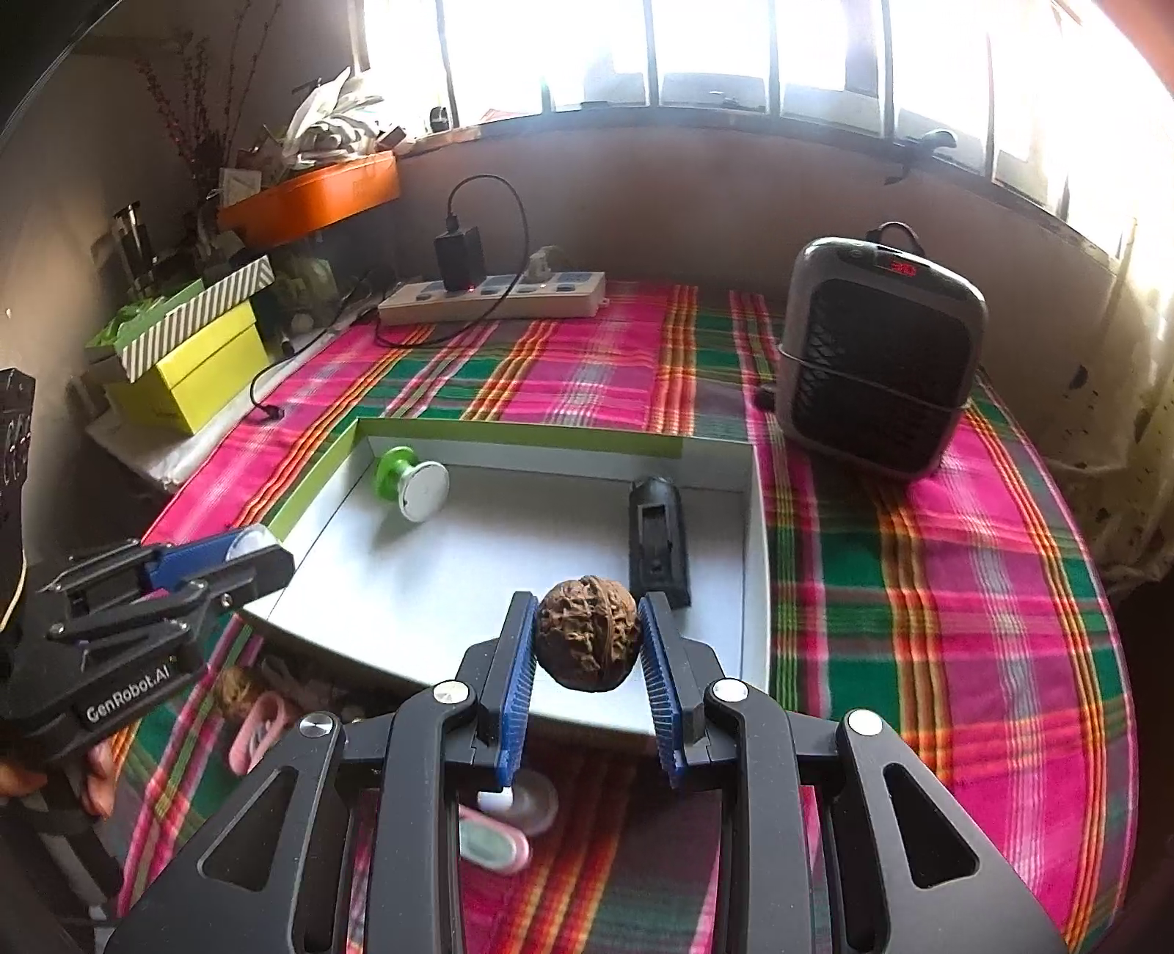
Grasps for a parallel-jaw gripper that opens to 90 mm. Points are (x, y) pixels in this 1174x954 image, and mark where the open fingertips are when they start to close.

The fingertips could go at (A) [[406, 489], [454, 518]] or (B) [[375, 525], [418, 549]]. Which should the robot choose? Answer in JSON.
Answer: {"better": "A", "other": "slips"}

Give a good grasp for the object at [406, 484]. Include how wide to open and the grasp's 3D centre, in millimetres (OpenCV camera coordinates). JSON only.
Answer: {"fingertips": [[395, 533], [462, 476]], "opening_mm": 52, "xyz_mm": [-85, 7, 242]}

